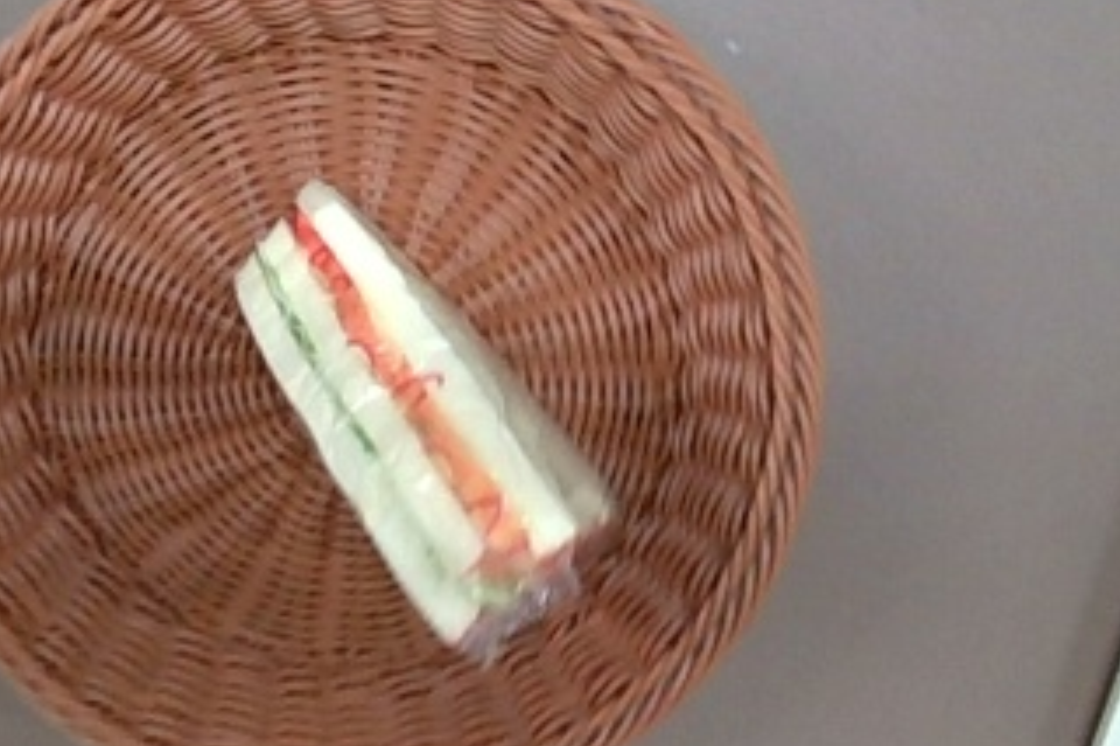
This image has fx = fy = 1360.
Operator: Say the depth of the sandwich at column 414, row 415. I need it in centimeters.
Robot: 37.6 cm.
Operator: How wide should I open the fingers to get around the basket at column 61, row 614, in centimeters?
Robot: 29.0 cm.
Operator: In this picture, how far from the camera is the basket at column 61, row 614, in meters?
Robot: 0.461 m.
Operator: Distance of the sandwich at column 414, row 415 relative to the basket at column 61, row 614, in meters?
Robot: 0.162 m.
